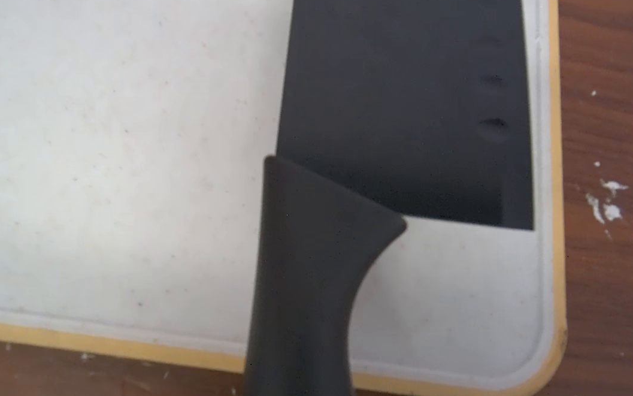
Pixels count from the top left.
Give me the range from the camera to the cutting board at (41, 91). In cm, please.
It's 13.4 cm away.
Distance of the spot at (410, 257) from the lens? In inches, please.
Somewhere near 5.5 in.
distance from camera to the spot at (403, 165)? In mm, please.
The camera is 138 mm from the spot at (403, 165).
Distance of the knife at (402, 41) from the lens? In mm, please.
Looks like 154 mm.
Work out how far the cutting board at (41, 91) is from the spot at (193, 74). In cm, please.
The distance is about 5.2 cm.
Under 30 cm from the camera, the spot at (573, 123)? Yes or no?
yes
